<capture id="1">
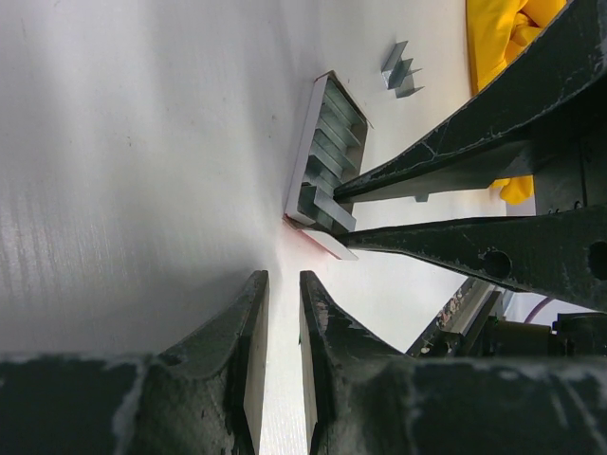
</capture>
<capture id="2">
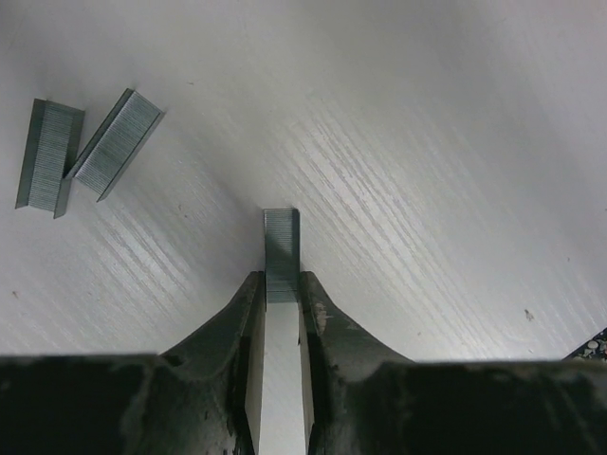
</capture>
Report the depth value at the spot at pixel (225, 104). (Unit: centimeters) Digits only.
13.7
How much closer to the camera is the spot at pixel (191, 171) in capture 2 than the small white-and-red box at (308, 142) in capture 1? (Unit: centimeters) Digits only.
3.2
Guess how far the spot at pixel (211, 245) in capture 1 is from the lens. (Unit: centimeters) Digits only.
13.3
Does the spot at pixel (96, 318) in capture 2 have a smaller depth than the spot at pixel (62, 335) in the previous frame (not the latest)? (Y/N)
N
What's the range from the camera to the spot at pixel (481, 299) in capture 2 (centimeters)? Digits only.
16.6
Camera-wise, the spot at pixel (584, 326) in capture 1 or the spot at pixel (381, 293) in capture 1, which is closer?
spot at pixel (381, 293) in capture 1
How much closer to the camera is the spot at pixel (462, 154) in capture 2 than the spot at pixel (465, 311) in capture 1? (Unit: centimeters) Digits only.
28.6
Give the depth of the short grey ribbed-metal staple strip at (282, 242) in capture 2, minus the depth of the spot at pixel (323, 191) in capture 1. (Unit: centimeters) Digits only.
-2.5
